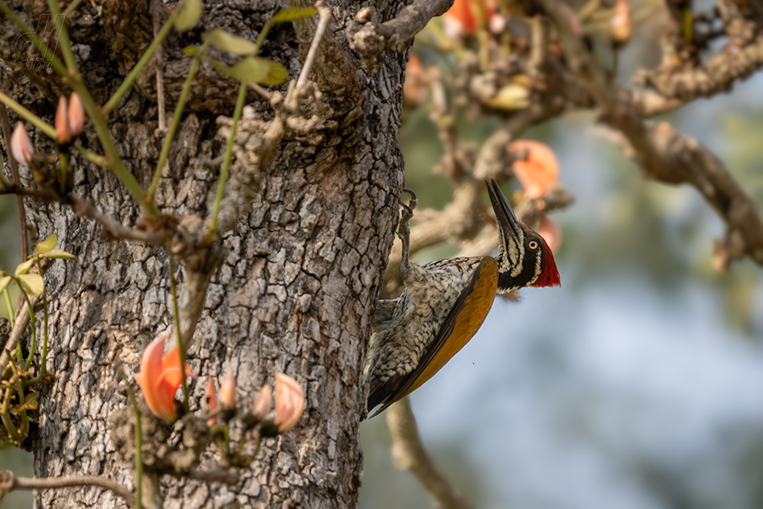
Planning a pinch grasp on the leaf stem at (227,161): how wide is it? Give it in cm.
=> 0.4cm.
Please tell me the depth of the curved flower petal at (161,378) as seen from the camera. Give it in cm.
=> 61.4cm.
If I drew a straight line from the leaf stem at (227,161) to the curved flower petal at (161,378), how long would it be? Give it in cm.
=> 13.3cm.
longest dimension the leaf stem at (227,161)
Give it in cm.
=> 13.0cm.
